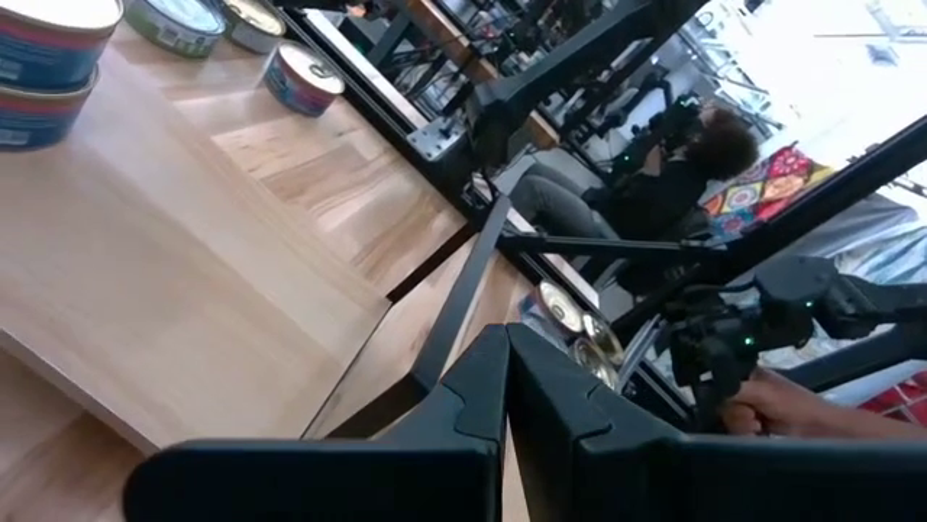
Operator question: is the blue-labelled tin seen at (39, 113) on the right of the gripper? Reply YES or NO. NO.
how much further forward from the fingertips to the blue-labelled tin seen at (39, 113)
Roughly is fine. 15cm.
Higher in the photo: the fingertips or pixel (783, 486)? The fingertips.
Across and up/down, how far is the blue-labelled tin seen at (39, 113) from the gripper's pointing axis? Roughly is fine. Left by 23cm, then up by 5cm.
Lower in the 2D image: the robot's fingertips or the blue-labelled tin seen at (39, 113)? The robot's fingertips.
